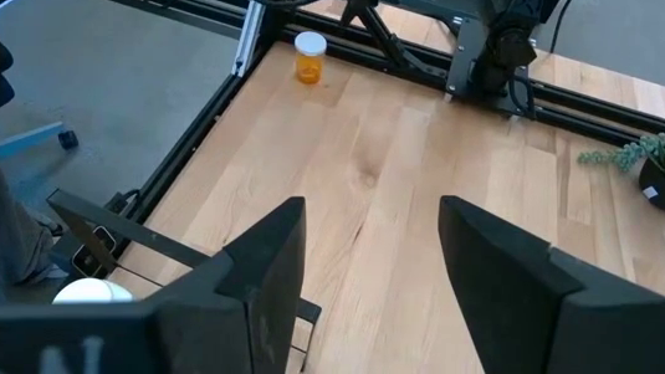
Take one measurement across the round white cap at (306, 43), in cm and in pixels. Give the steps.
True size ≈ 4.5 cm
Opposite edges: (295, 43), (326, 43)
Size in the image = 326 - 295 = 31 px
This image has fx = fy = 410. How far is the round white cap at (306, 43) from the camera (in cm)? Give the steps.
Depth = focal length * true size / size in the image = 410 * 4.5 / 31 = 59.5 cm
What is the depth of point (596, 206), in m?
0.546
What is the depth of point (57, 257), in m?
0.378
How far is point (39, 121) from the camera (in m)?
1.512
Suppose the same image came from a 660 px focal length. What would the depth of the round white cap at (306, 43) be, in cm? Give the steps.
Depth = focal length * true size / size in the image = 660 * 4.5 / 31 = 95.8 cm
